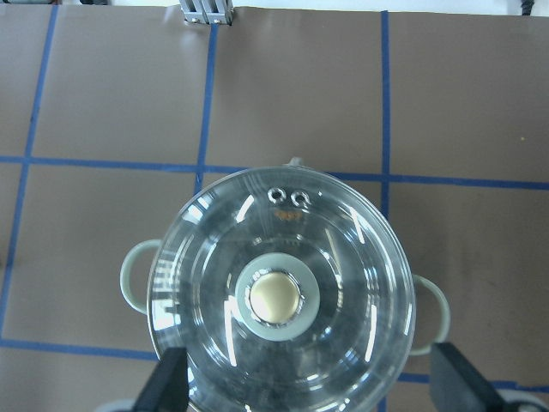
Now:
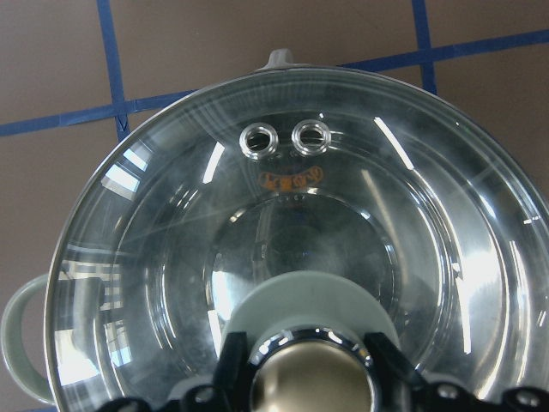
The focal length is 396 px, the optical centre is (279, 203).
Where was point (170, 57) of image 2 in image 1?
[237, 146]
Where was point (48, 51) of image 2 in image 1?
[168, 127]
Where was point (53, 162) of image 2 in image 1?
[151, 190]
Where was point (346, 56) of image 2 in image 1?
[339, 168]
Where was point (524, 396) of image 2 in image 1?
on the gripper
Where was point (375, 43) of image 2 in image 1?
[357, 164]
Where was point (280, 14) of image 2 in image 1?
[306, 137]
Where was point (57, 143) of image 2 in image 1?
[157, 179]
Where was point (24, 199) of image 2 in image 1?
[127, 207]
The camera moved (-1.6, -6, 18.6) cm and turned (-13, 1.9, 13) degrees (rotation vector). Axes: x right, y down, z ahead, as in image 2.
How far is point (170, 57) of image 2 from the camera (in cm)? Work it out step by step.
Match in image 1: (237, 146)
Lens distortion: small
Corrected for the turn = (237, 146) rotated by (13, -1.9, -13) degrees = (198, 63)
Disparity in x = 198 − 170 = 28 px
Pixels from centre = 198 − 279 = -81 px
Depth = (focal length × move right − pixels from centre × move ahead) / disparity = (396 × (-1.6) − (-81) × 18.6) / 28 = (-633.6 − (-1506.6)) / 28 = 873 / 28 = 31.2 cm
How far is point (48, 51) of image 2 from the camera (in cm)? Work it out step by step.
Match in image 1: (168, 127)
Lens distortion: small
Corrected for the turn = (168, 127) rotated by (13, -1.9, -13) degrees = (120, 59)
Disparity in x = 120 − 48 = 72 px
Pixels from centre = 120 − 279 = -159 px
Depth = (focal length × move right − pixels from centre × move ahead) / disparity = (396 × (-1.6) − (-159) × 18.6) / 72 = (-633.6 − (-2957.4)) / 72 = 2323.8 / 72 = 32.3 cm
